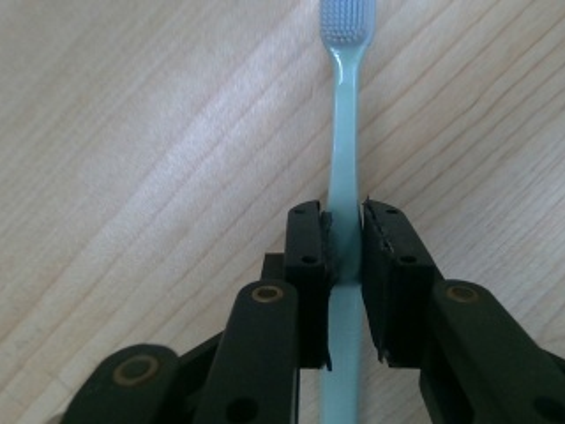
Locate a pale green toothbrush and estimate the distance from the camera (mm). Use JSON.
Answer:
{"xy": [341, 151], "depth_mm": 113}

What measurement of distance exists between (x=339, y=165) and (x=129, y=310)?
89 mm

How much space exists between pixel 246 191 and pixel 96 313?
7.0 cm

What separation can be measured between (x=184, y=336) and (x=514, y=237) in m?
0.116

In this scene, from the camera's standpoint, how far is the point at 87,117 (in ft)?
0.404

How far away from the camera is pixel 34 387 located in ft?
0.486

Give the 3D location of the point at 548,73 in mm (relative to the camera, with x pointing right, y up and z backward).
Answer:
(77, 40, -106)

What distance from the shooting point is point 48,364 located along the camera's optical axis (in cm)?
14.5

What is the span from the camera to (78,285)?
13.7cm

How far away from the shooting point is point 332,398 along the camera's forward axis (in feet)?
0.380

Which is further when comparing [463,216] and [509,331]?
[463,216]

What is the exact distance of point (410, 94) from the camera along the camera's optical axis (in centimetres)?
11.2

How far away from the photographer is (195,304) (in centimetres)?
13.4

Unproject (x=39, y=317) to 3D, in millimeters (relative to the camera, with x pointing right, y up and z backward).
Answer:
(-87, -38, -141)

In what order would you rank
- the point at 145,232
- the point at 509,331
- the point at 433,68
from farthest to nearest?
the point at 145,232
the point at 433,68
the point at 509,331

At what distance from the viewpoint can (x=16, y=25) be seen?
0.119 m

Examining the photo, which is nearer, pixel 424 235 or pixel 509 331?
pixel 509 331

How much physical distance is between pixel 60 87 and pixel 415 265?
0.117 metres
